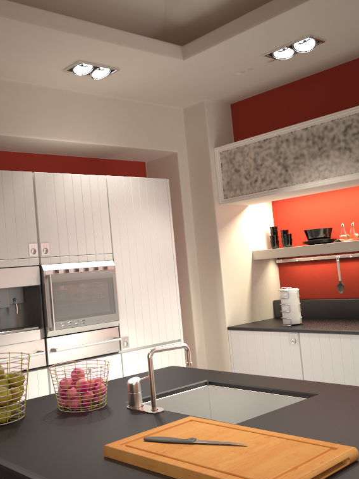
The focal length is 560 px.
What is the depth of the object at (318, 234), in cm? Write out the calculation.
Opposite edges: (305, 235), (331, 232)
Real span ≈ 22.2 cm
Span in the image = sqrt((331 - 305)^2 + (235 - 232)^2) = 26 px
Depth = focal length * real span / span in the image = 560 * 22.2 / 26 = 478.2 cm
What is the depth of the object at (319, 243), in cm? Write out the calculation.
Opposite edges: (302, 243), (333, 240)
Real span ≈ 26.9 cm
Span in the image = sqrt((333 - 302)^2 + (243 - 240)^2) = 31 px
Depth = focal length * real span / span in the image = 560 * 26.9 / 31 = 485.9 cm
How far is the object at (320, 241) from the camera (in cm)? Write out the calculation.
Opposite edges: (303, 242), (334, 240)
Real span ≈ 27.2 cm
Span in the image = sqrt((334 - 303)^2 + (242 - 240)^2) = 31 px
Depth = focal length * real span / span in the image = 560 * 27.2 / 31 = 491.4 cm
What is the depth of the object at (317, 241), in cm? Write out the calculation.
Opposite edges: (302, 242), (335, 240)
Real span ≈ 28.7 cm
Span in the image = sqrt((335 - 302)^2 + (242 - 240)^2) = 33 px
Depth = focal length * real span / span in the image = 560 * 28.7 / 33 = 487.0 cm
